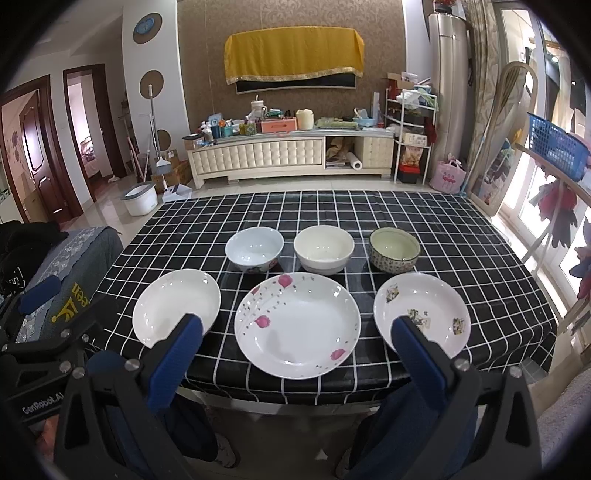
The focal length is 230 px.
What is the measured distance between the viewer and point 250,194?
0.72m

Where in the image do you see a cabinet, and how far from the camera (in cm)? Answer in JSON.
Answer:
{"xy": [292, 157], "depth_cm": 173.9}

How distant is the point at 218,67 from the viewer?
4.775ft

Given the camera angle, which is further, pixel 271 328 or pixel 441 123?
pixel 441 123

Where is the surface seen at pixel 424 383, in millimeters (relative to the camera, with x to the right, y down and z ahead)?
(54, 56, 72)

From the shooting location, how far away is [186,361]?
87 millimetres

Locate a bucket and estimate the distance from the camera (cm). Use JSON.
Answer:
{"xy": [140, 198], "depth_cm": 147.4}

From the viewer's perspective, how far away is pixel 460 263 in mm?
430

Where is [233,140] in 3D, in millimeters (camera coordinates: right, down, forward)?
(-504, -878, 1607)

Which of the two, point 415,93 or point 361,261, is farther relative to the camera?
point 415,93

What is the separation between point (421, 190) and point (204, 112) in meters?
2.12

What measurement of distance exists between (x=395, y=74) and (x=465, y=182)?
3.822 ft

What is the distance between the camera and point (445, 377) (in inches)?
2.40

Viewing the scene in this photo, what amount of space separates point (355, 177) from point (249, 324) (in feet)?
5.94

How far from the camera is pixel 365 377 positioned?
0.899ft

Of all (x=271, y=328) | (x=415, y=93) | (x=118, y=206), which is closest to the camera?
(x=271, y=328)

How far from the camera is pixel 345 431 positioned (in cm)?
50.4

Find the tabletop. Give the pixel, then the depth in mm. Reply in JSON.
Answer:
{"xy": [462, 236], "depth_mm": 502}

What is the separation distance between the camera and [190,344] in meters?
0.09

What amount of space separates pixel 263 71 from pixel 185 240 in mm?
1746
